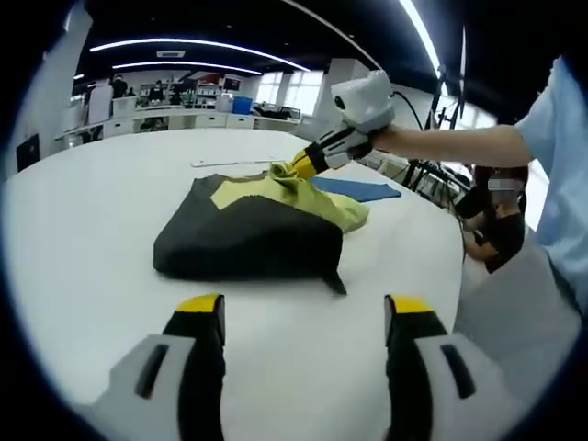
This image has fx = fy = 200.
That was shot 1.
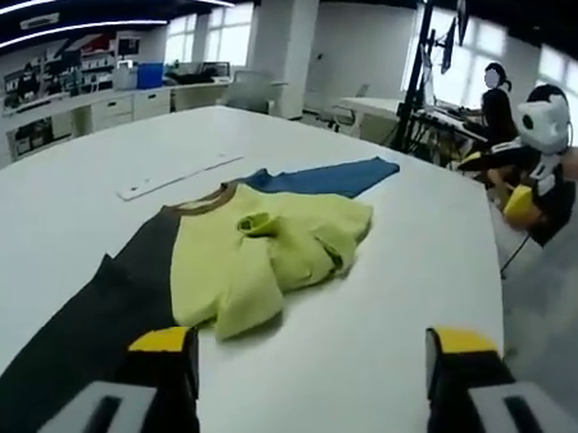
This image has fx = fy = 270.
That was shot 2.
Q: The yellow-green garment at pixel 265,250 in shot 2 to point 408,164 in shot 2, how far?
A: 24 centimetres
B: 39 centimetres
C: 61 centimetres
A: C
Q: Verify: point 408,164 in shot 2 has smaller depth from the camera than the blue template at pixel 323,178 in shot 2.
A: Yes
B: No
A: B
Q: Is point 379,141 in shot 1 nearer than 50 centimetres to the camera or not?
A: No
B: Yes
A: B
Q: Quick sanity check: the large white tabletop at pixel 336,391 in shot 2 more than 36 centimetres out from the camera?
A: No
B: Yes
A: A
